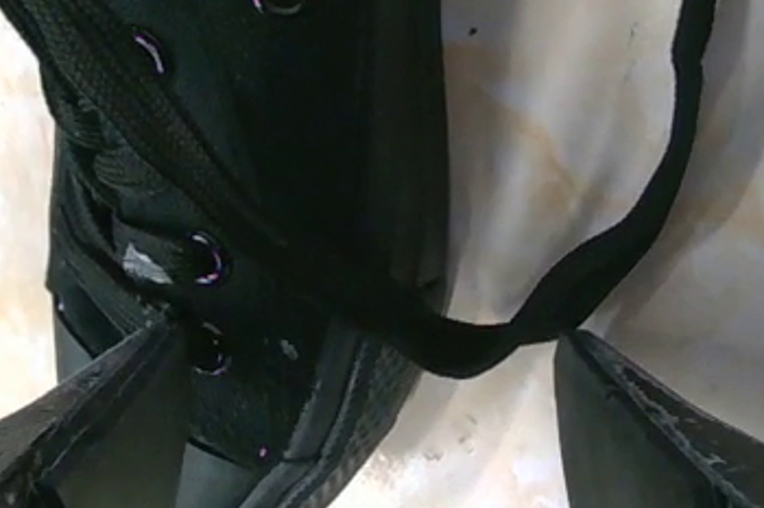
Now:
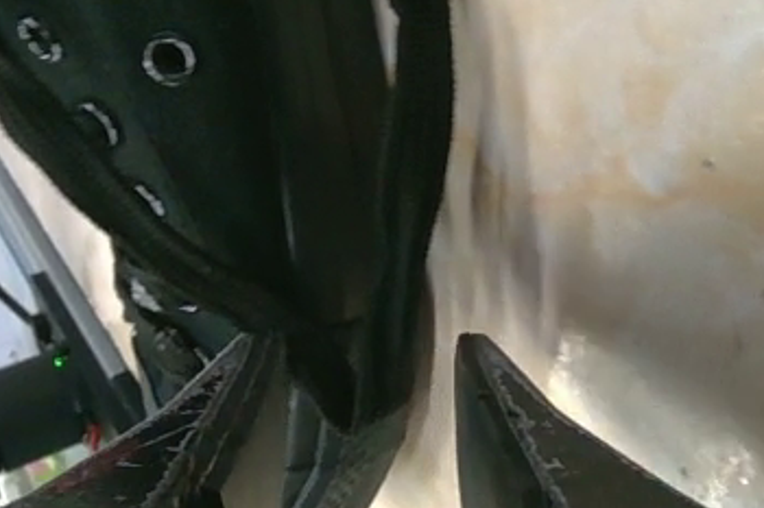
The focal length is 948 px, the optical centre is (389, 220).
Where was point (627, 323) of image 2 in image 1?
[707, 340]
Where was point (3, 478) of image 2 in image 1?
out of view
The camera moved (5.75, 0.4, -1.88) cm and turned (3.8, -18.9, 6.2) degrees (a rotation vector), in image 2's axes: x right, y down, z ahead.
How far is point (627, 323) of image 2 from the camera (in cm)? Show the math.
Same point in image 1: (707, 340)
Lens distortion: small
With the camera's turn undone = (707, 340) rotated by (-3.8, 18.9, -6.2) degrees = (1139, 373)
Shift in x = 1139 − 627 = 512 px
Pixels from centre = 1139 − 389 = 750 px
Depth = (focal length × move right − pixels from centre × move ahead) ÷ shift = (948 × 5.75 − 750 × (-1.88)) ÷ 512 = (5451 − (-1410)) ÷ 512 = 6861 ÷ 512 = 13.4 cm
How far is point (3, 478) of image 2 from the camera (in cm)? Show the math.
Same point in image 1: out of view, so can't triangulate
Estimated depth ≈ 56.5 cm
